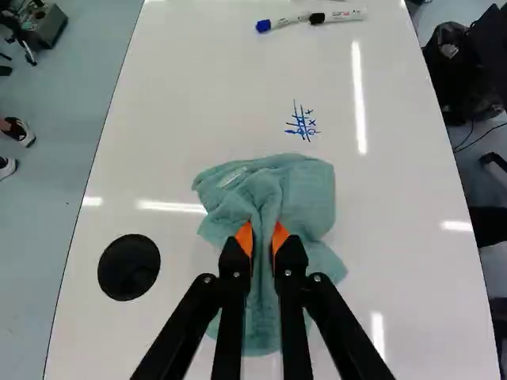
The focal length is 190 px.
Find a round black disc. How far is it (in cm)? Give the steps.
Location: (128, 266)
Opposite edges: (129, 234), (129, 300)
Size in pixels = 300 - 234 = 66 px
Real size: about 9.1 cm
Distance = focal length * real size / size in pixels = 190 * 9.1 / 66 = 26.2 cm
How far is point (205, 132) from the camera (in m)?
0.327
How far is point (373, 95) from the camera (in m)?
0.343
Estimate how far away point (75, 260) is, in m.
0.274
